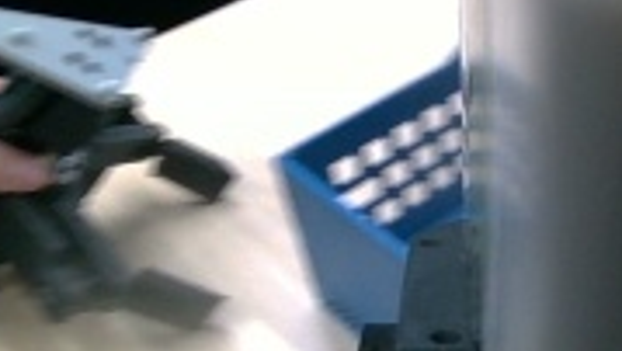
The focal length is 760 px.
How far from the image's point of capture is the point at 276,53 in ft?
1.898

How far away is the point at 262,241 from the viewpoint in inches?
16.30

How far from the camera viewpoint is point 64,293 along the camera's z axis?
33.3 centimetres

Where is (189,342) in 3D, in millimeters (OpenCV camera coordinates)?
(-55, 79, 366)

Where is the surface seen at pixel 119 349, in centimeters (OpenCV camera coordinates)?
(-8.8, 8.3, 37.4)

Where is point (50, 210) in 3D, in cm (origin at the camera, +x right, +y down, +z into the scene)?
(-10.8, 1.6, 34.8)

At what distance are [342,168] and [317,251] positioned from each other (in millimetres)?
54

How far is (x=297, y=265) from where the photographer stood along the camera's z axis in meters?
0.391

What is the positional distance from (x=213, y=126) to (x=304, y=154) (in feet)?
0.637

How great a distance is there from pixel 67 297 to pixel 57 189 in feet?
0.162

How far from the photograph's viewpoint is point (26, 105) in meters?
0.333

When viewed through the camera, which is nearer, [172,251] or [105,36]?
[105,36]

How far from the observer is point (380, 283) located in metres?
0.287

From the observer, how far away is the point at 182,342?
1.206ft

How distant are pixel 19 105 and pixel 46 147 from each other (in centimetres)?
2.2

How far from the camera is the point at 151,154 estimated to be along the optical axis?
42.4 cm

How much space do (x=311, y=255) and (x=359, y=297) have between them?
0.033 m

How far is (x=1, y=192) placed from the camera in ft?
1.127

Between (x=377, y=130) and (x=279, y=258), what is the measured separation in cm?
9.3
